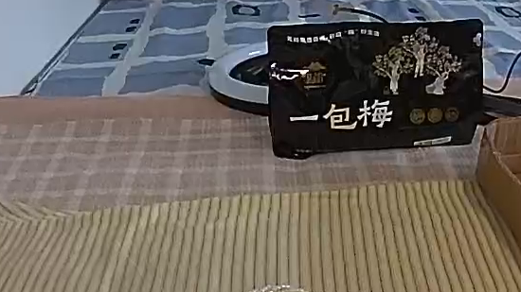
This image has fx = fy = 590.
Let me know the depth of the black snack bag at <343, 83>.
61 cm.
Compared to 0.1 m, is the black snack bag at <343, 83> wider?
Yes.
